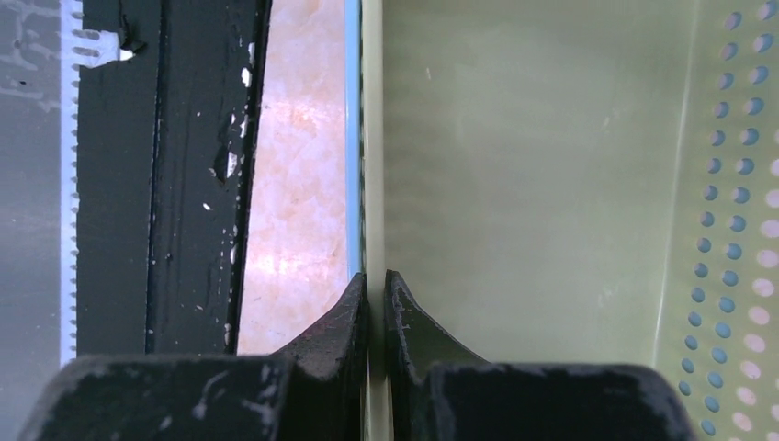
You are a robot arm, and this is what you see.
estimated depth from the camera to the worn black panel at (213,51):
0.263 meters
